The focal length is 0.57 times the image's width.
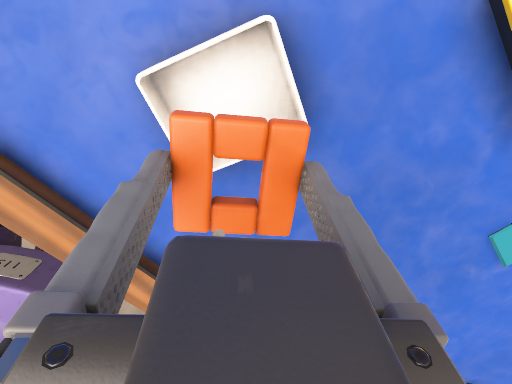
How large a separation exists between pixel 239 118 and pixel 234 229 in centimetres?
6.7

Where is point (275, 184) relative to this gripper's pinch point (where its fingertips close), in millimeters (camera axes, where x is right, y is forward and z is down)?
(21, -2, 9)

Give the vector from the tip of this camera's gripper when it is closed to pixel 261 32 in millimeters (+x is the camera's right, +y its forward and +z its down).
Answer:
(16, 108, -135)

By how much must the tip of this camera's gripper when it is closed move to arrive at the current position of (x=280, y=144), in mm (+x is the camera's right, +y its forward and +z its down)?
(23, -14, -12)

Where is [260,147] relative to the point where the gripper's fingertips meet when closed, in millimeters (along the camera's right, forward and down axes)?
(13, -13, -10)

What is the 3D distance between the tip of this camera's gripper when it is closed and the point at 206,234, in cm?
24.3

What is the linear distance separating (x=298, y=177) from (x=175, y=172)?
2.64 inches

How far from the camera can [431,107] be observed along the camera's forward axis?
0.325 m

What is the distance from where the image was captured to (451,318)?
0.516m

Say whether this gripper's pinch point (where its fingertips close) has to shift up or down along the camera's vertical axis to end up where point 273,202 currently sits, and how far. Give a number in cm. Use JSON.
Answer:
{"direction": "down", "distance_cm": 1.9}

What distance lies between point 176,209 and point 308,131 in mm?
85

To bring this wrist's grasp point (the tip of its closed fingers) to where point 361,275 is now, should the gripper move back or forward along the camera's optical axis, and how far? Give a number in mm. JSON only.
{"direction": "back", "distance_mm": 76}

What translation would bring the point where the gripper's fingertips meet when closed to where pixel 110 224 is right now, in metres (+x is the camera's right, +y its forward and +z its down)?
(-0.038, -0.068, 0.024)

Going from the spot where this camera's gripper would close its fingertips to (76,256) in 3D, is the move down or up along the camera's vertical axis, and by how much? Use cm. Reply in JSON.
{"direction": "down", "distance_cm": 3.1}

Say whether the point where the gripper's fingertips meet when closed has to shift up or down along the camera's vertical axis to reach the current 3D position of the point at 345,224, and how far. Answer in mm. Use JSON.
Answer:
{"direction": "down", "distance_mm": 25}

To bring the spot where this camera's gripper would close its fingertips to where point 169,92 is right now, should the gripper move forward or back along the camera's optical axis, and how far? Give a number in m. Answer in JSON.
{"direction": "forward", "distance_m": 0.130}

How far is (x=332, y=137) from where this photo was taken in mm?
336

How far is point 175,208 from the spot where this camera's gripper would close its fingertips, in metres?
0.042

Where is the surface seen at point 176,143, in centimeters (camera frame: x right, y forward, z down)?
(-4.0, 15.1, -2.5)

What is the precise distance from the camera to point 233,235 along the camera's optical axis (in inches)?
15.64
